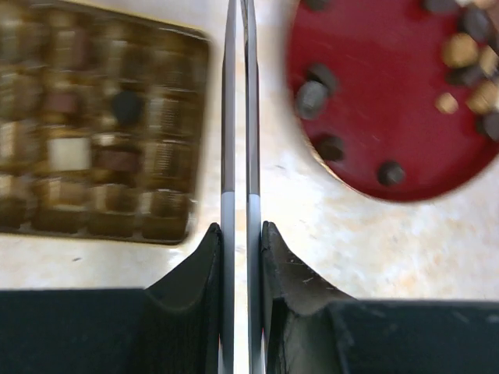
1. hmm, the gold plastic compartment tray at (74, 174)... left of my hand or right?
left
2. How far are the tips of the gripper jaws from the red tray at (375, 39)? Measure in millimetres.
297 mm
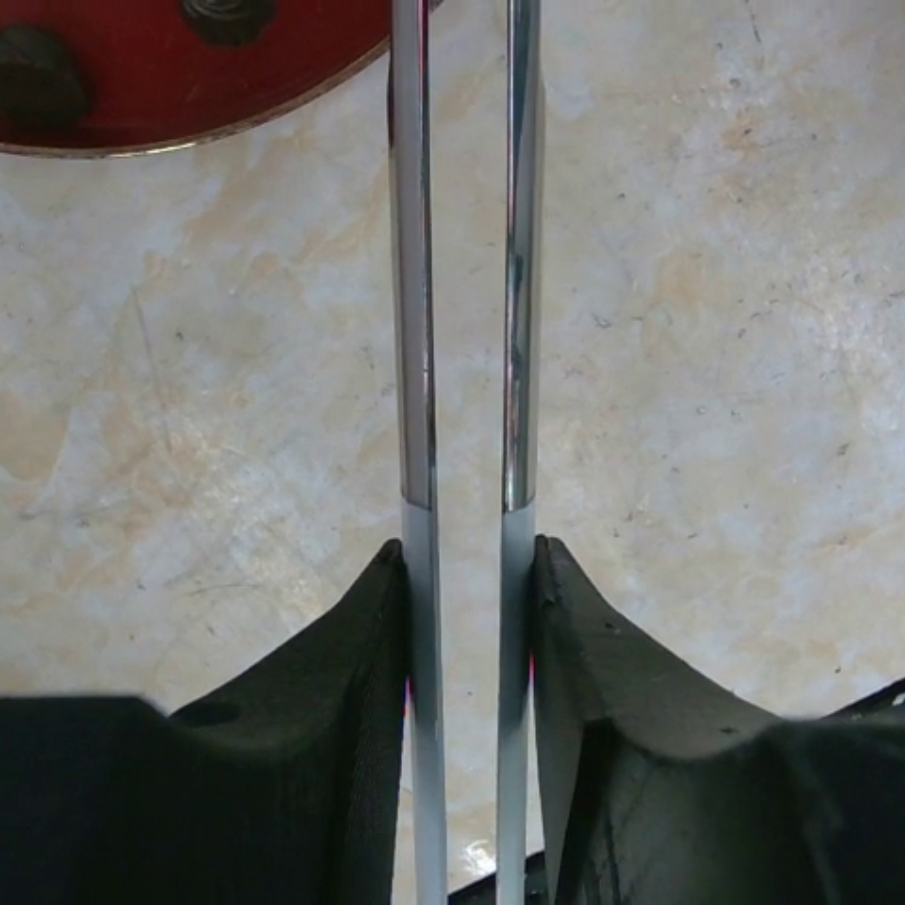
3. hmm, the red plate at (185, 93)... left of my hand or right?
left
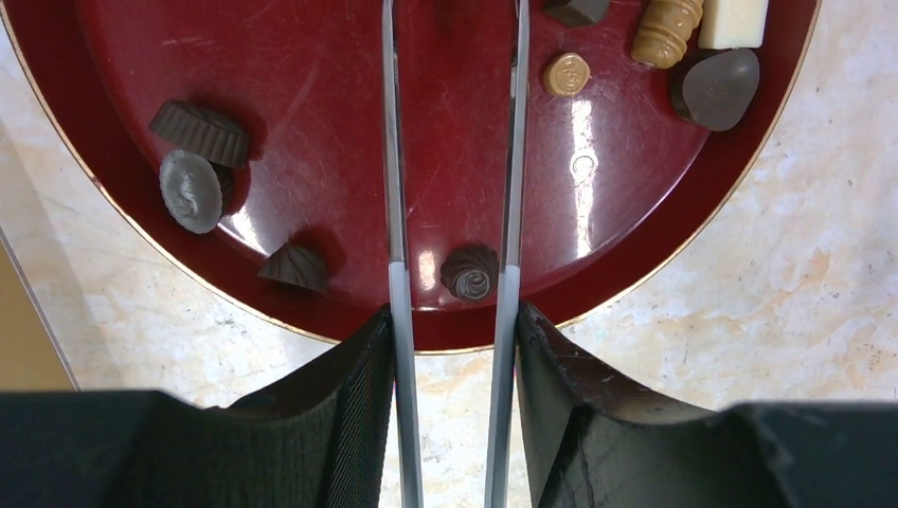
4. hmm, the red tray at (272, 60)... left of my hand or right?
left
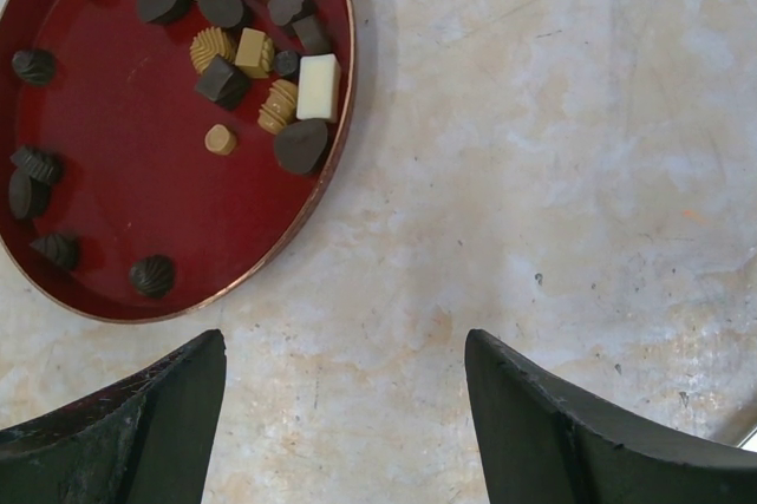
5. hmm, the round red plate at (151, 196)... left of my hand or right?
left
